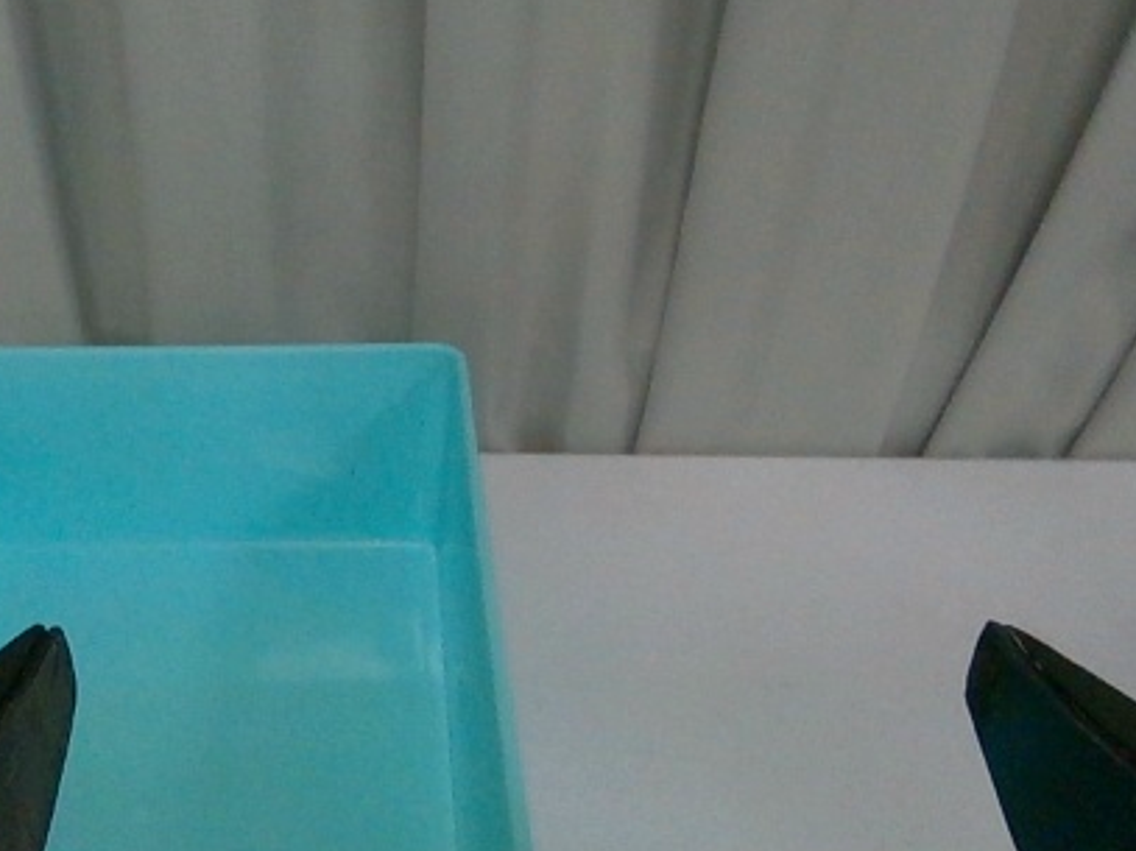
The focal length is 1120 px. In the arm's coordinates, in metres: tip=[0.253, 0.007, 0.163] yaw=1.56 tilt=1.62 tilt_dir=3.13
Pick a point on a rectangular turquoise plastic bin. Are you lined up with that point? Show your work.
Rectangular turquoise plastic bin: at (288, 846)
Spot straight below the gripper: below the image
Error right in the image ≈ -0.042 m
Error up in the image ≈ 0.189 m
Image right, in the arm's axes = (cos(yaw), sin(yaw)) = (cos(1.56), sin(1.56)) = (0.011, 1.000)
Image up, in the arm's axes = (-sin(yaw), cos(yaw)) = (-1.000, 0.011)
Move = error right * image right + error up * image up = -0.042 * (0.011, 1.000) + 0.189 * (-1.000, 0.011) = (-0.189, -0.040) m
Goal = tip + move = (0.253, 0.007) + (-0.189, -0.040) = (0.064, -0.033) m
Length of the move = sqrt((-0.189)^2 + (-0.040)^2) = 0.193 m
Lined up (within 0.02 m)? 0.193 >= 0.02, so no
